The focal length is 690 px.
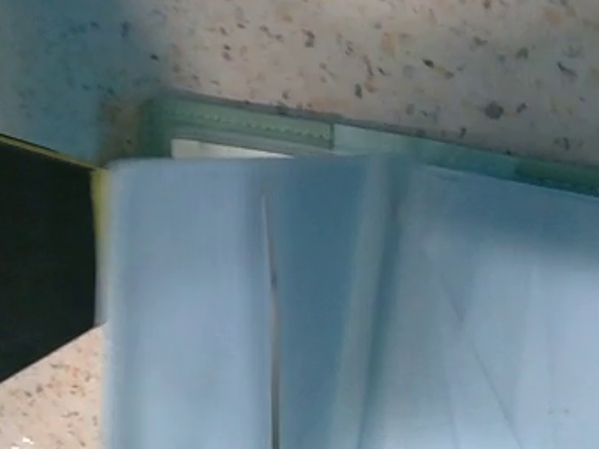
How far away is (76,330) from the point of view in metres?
0.159

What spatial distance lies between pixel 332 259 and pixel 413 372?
0.034m

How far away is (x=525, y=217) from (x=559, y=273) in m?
0.013

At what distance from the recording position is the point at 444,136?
0.491 feet

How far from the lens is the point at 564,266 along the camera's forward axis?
0.462ft

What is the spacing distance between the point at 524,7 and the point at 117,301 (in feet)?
0.338

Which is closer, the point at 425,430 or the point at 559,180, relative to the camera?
the point at 559,180

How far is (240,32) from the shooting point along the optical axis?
0.562 feet

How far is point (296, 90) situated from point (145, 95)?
0.162ft

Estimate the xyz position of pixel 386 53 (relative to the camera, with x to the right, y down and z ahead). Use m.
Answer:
(0.019, -0.037, 0.153)

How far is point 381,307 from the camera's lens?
0.160 meters

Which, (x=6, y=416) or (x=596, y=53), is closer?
(x=596, y=53)

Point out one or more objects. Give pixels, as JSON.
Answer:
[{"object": "thin sheet", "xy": [270, 326]}]

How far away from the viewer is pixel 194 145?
7.21 inches

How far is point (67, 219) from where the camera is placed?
15.2cm

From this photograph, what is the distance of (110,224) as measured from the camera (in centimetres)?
15.1

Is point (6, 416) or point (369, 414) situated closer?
point (369, 414)

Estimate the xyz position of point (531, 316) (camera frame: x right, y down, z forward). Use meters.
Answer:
(0.049, 0.019, 0.146)
